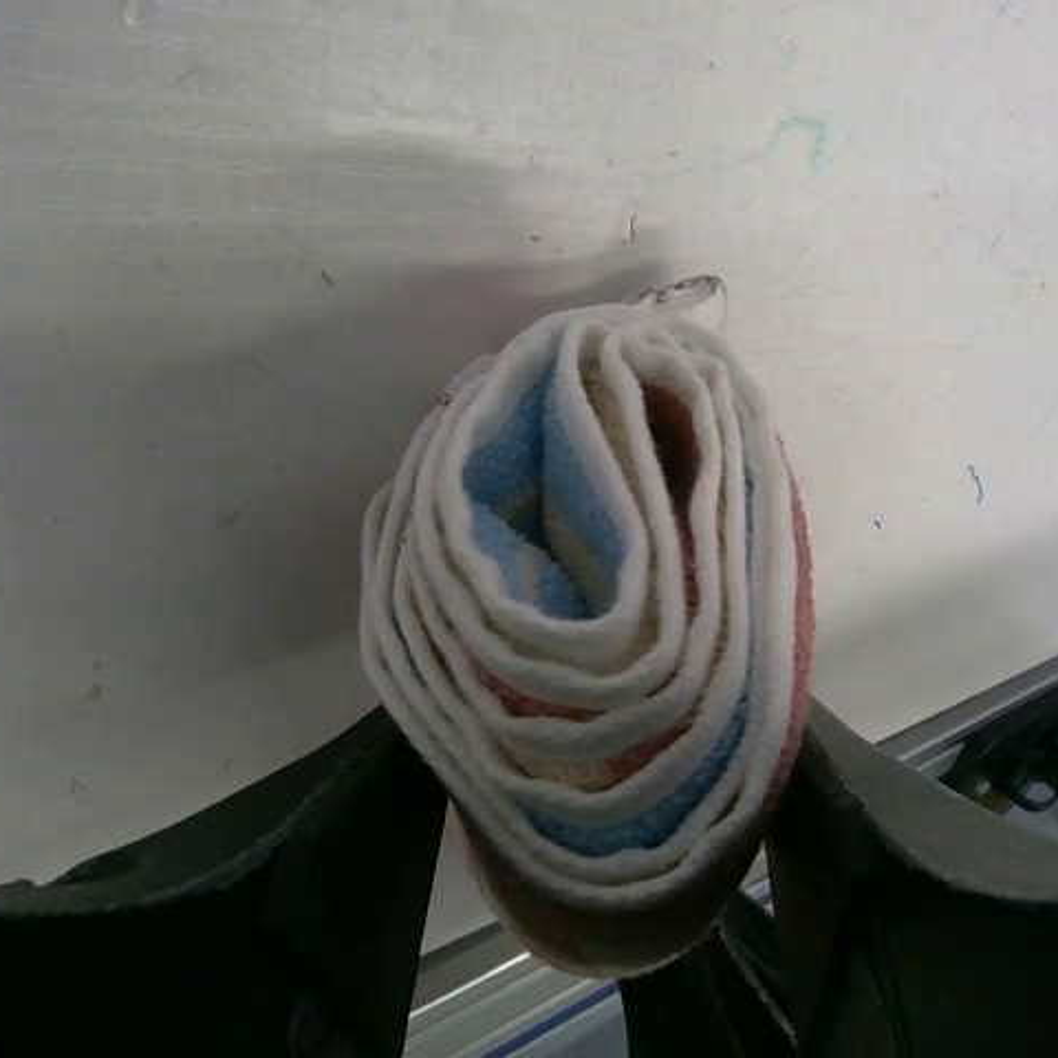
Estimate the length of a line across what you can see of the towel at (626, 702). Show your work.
Real size ≈ 7.7 cm
Endpoints: (498, 354), (709, 924)
Size in the image = √((709 − 498)² + (924 − 354)²) = 608 px
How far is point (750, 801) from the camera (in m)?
0.099
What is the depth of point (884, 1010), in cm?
7.3
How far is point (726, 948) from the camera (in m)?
0.172
